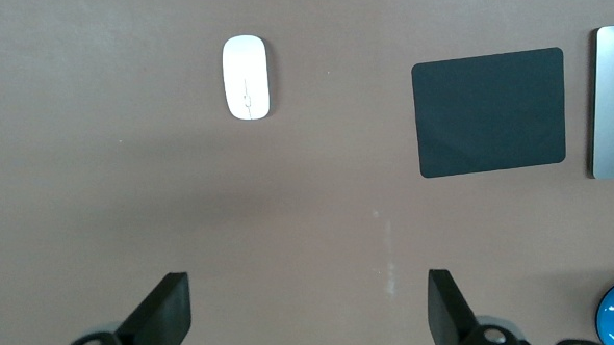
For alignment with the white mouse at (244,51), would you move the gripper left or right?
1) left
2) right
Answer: 1
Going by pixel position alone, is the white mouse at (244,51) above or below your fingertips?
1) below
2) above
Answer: 2
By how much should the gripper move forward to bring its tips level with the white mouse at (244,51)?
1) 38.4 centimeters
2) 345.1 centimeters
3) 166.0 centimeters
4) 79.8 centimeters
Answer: 1
